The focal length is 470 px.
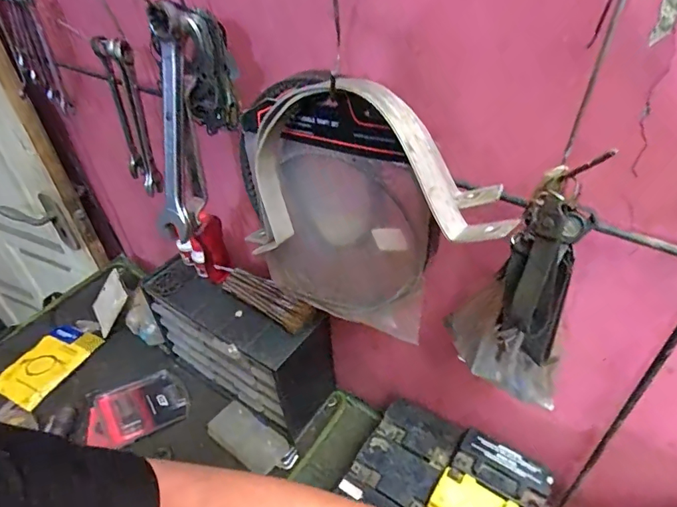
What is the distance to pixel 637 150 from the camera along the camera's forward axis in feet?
1.159

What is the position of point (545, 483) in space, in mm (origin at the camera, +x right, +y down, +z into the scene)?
(255, 284, 577)

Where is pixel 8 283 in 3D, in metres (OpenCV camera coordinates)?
(-1.020, 0.091, 1.445)

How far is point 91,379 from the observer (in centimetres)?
87.7

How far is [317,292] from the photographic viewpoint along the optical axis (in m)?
0.564

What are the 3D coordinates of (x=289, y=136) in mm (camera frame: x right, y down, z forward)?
(-50, -118, 472)

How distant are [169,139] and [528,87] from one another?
379 millimetres

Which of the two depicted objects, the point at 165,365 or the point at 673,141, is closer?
the point at 673,141

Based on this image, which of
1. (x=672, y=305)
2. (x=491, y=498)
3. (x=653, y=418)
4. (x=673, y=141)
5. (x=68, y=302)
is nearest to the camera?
(x=673, y=141)

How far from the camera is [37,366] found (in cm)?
88.1

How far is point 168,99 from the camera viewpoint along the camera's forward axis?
493mm

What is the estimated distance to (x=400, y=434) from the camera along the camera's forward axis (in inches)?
26.16

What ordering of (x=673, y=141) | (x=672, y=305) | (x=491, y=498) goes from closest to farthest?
(x=673, y=141)
(x=672, y=305)
(x=491, y=498)

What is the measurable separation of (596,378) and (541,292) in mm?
232

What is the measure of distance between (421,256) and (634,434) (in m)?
0.319

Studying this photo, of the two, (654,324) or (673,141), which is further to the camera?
(654,324)

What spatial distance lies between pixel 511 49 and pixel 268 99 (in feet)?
0.721

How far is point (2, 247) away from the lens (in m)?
1.290

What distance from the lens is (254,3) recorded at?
2.047ft

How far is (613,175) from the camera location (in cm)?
37.0

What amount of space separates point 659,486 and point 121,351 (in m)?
0.865

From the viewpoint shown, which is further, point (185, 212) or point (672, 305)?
point (185, 212)

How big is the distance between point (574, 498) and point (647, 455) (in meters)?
0.138
